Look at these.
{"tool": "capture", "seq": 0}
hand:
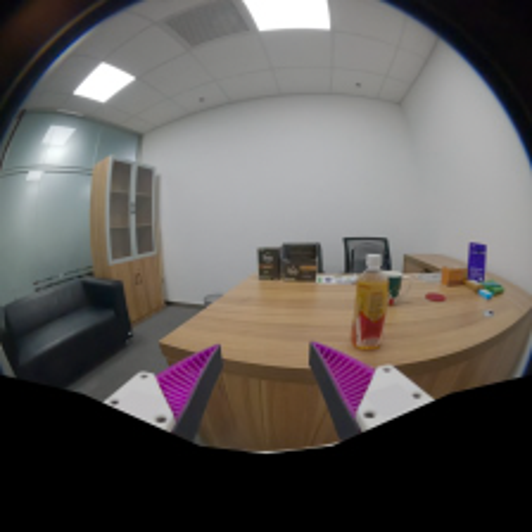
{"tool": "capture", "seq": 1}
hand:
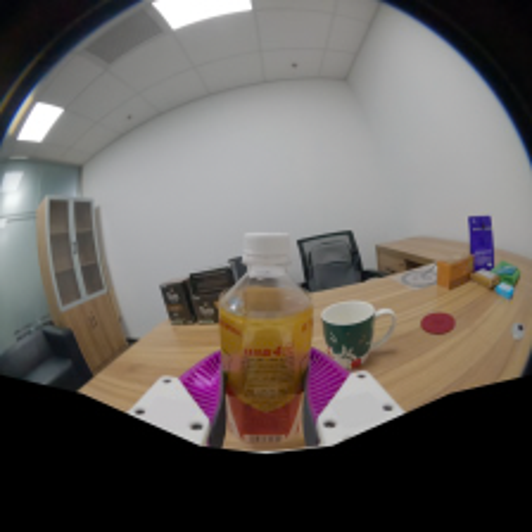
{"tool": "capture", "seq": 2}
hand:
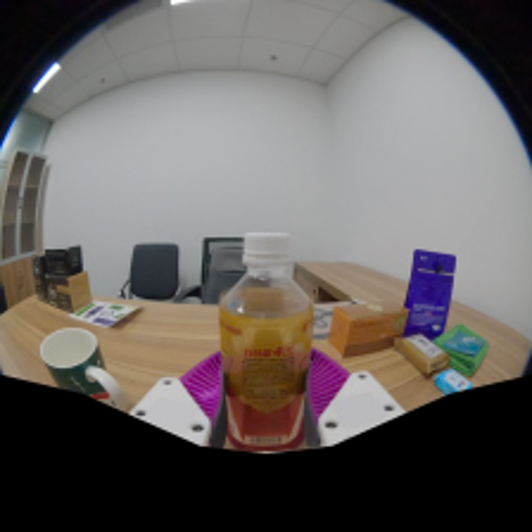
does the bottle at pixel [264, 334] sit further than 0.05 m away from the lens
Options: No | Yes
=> Yes
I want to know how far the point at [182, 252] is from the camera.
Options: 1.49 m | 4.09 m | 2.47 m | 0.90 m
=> 1.49 m
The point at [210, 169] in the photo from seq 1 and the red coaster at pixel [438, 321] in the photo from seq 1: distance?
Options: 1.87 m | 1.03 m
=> 1.87 m
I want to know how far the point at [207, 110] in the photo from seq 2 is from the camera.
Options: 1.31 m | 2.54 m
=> 1.31 m
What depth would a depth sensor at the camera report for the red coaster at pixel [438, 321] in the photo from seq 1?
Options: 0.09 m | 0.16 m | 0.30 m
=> 0.30 m
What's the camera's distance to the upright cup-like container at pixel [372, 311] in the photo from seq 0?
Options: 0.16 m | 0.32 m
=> 0.32 m
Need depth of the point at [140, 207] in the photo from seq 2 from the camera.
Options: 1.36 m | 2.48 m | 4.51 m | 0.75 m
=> 1.36 m
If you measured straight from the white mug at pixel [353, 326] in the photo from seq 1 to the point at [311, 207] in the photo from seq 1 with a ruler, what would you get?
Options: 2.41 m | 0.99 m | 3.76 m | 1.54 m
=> 1.54 m
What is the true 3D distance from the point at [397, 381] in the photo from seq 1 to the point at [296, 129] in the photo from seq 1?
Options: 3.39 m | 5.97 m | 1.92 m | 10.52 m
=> 1.92 m
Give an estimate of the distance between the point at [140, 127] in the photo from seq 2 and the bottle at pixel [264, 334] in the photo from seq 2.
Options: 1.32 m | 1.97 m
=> 1.97 m
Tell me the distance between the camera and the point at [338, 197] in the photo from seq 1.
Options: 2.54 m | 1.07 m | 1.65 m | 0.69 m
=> 1.65 m
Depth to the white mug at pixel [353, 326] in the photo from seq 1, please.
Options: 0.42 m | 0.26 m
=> 0.26 m
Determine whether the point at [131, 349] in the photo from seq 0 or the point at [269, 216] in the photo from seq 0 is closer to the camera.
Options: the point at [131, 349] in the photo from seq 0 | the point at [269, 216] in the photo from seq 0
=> the point at [131, 349] in the photo from seq 0
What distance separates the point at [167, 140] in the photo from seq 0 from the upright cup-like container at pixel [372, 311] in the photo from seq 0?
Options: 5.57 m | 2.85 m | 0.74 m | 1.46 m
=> 2.85 m
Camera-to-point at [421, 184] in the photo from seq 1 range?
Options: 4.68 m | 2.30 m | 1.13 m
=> 1.13 m
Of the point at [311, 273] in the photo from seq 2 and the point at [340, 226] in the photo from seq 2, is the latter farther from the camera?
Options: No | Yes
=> Yes
